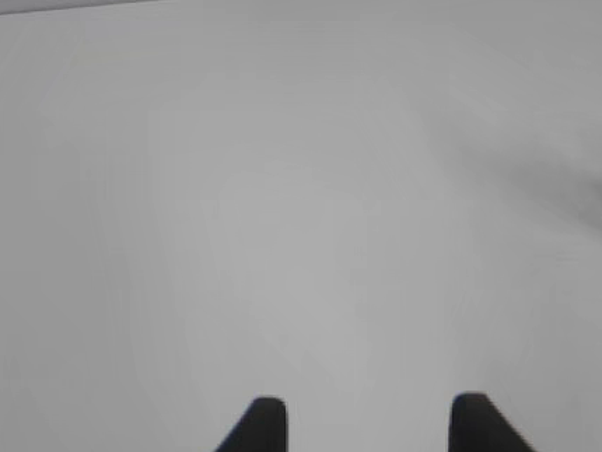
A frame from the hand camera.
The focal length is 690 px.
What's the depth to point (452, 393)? It's 39.5 centimeters away.
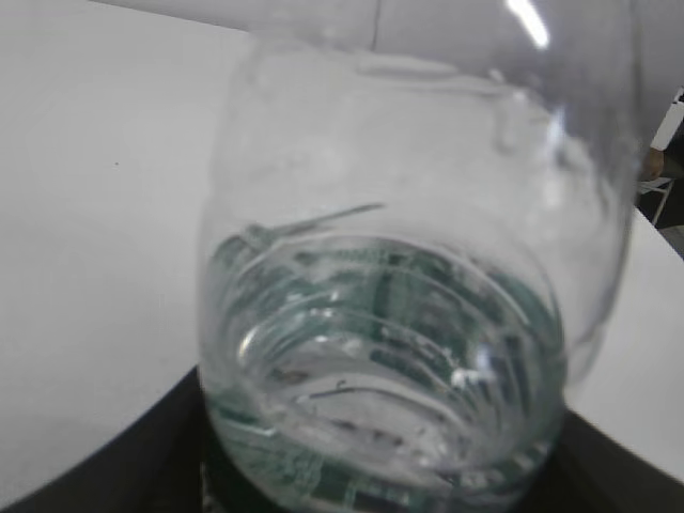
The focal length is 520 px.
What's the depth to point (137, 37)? It's 51.9 centimeters away.
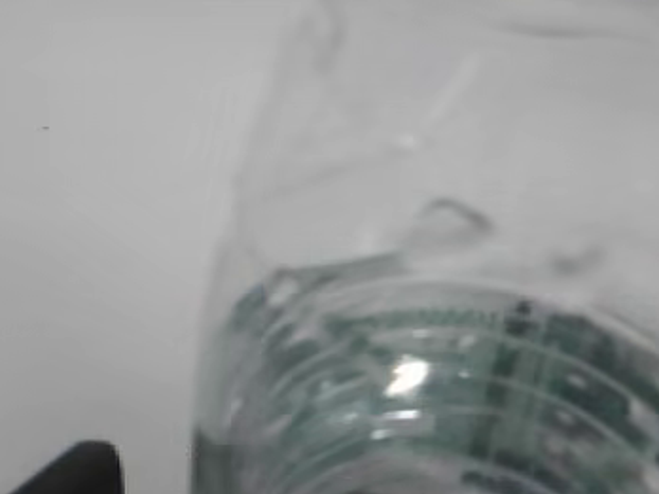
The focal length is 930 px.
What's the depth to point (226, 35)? It's 42.3 centimeters away.
